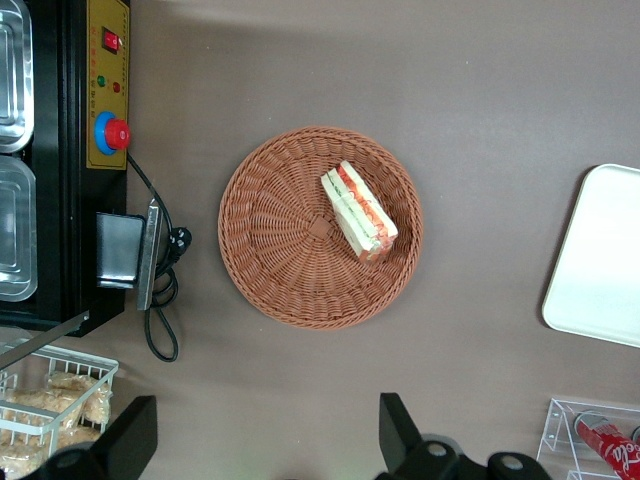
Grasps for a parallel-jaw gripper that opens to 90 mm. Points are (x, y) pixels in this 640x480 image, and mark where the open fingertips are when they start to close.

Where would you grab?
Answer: [[138, 251], [175, 261]]

